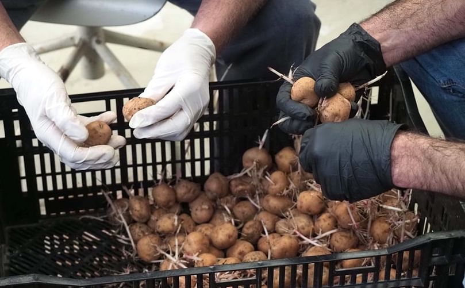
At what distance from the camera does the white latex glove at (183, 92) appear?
53.0 in

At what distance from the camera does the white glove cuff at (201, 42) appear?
57.0 in

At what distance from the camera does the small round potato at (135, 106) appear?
51.8 in

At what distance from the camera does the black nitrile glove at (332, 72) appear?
51.7 in

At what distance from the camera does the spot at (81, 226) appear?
61.0 in

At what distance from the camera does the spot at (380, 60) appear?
56.2 in

